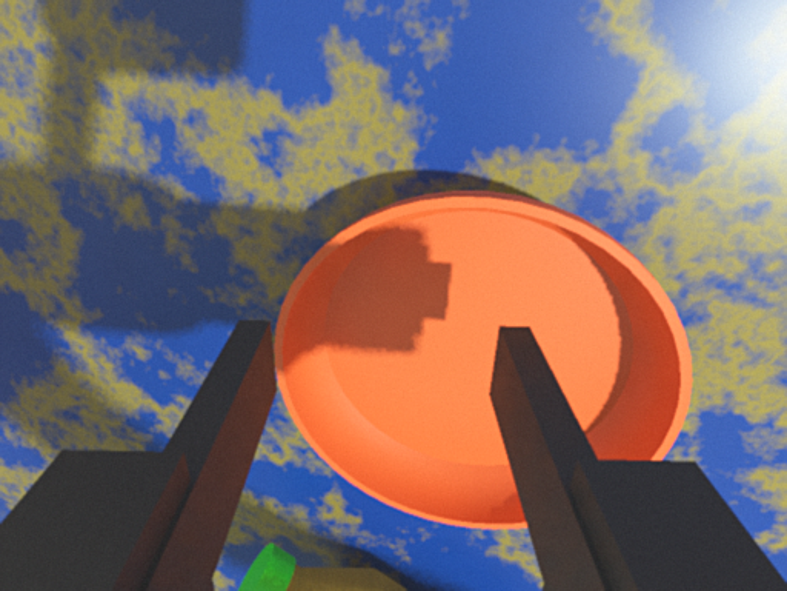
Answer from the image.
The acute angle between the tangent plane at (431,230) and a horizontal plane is 0°.
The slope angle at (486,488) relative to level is 64°.
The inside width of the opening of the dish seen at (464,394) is 12.2 centimetres.
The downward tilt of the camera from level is 59°.
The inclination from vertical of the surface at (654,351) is 29°.
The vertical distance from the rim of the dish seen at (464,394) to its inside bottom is 2.1 centimetres.
